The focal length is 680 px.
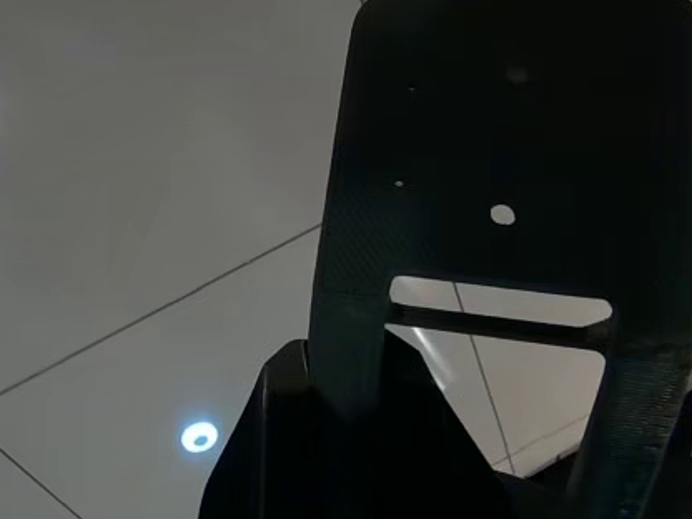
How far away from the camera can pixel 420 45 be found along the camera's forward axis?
9.3 cm

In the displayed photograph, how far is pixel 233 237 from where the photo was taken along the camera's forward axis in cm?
72.0

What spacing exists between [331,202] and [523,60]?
3.1cm

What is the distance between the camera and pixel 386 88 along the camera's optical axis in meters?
0.09

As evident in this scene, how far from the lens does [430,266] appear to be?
0.276 feet

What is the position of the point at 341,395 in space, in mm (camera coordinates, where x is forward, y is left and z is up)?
(85, 1, -17)

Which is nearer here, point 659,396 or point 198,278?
point 659,396

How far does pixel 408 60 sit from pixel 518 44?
1.4 centimetres

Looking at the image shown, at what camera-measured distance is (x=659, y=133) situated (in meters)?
0.09

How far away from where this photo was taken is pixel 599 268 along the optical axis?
0.08 m

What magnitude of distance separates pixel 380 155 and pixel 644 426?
1.82 inches

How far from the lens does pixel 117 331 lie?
74.8cm

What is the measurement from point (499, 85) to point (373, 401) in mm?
44

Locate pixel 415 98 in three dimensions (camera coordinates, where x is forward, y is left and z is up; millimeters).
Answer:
(90, -9, 21)

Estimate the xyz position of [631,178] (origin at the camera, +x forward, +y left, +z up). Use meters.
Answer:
(0.085, -0.034, 0.010)

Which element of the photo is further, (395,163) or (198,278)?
(198,278)

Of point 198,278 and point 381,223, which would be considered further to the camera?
point 198,278

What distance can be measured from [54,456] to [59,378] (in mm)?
122

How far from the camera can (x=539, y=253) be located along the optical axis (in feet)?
0.28

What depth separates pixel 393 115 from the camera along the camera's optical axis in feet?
0.29
